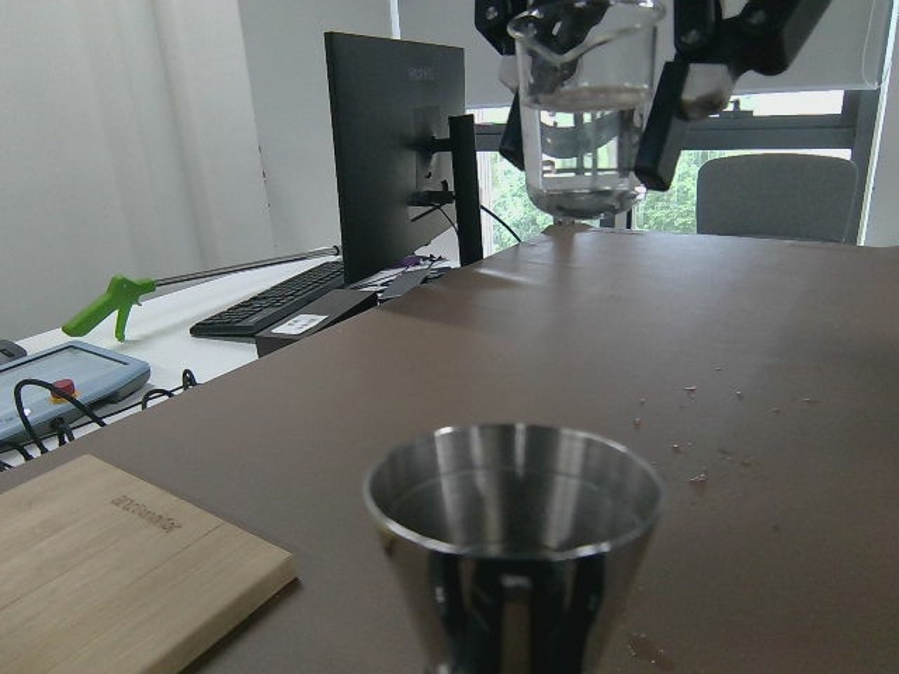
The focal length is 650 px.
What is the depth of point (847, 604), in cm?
35.0
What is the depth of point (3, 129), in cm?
220.1
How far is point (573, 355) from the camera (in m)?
0.695
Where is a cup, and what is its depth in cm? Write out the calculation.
Pixel: (585, 52)
Opposite edges: (520, 109), (646, 109)
Span in the image = 646 - 520 = 126 px
Actual span ≈ 4.2 cm
Depth = focal length * actual span / span in the image = 650 * 4.2 / 126 = 21.7 cm
